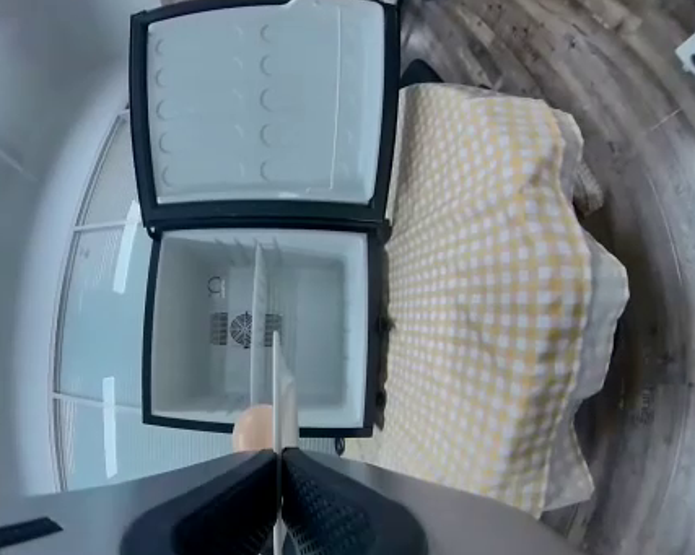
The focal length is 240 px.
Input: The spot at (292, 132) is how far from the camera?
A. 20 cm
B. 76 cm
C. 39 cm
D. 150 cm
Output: C
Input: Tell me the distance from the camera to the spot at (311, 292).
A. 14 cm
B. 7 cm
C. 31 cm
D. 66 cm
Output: D
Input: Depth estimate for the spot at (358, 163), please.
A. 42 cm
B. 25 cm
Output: A
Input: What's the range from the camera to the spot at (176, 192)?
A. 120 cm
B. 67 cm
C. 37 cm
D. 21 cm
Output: C
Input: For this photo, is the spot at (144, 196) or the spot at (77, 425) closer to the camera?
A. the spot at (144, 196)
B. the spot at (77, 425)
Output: A
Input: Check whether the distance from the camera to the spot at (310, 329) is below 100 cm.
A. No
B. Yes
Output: B
